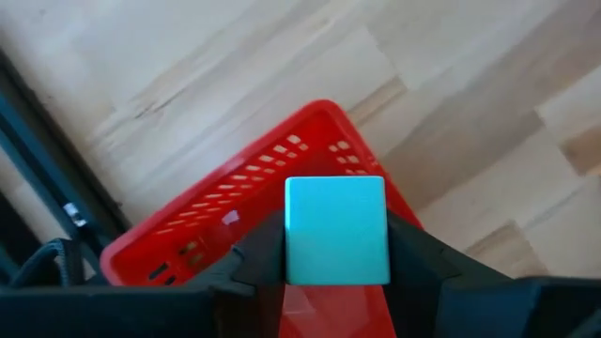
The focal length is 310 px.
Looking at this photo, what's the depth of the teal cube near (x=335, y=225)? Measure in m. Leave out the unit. 0.086
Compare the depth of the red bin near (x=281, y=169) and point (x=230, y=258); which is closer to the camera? point (x=230, y=258)
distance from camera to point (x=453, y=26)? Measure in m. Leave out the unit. 0.158
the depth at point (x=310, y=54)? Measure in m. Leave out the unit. 0.165
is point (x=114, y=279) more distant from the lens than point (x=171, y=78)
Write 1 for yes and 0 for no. 0
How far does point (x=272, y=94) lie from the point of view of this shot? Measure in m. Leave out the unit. 0.168
